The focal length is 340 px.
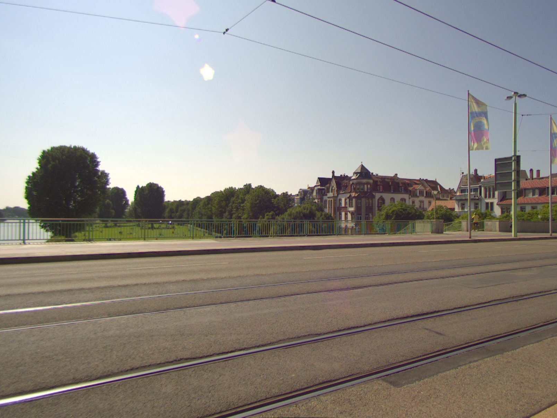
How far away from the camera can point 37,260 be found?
11441mm

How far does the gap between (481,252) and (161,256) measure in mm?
12404

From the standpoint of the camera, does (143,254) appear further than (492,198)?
No

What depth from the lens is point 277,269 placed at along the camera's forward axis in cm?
845

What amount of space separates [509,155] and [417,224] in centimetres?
899

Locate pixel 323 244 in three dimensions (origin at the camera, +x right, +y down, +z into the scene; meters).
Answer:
(2.27, 1.70, 16.94)

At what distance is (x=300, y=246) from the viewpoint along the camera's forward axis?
16.3m

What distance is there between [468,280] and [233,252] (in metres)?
8.96

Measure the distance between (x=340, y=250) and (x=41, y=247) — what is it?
11.3m

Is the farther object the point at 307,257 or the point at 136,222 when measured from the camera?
the point at 136,222

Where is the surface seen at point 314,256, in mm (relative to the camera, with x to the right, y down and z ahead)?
(1283, 1613, 12061)

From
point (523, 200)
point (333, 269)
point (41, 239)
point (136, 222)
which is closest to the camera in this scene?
point (333, 269)

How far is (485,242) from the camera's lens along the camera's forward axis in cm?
1909

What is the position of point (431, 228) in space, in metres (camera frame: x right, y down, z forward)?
(12.87, 1.58, 27.97)

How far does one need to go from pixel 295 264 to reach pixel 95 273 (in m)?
5.08

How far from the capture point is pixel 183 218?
19.1m

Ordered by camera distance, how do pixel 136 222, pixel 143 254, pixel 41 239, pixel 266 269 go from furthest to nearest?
pixel 136 222
pixel 41 239
pixel 143 254
pixel 266 269

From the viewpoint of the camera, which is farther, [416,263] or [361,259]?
[361,259]

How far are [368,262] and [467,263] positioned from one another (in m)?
2.99

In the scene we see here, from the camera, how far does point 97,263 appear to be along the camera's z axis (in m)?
10.7

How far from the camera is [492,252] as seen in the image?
13466 millimetres

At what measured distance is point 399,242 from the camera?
19227 mm

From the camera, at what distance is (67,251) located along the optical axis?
12.3 metres
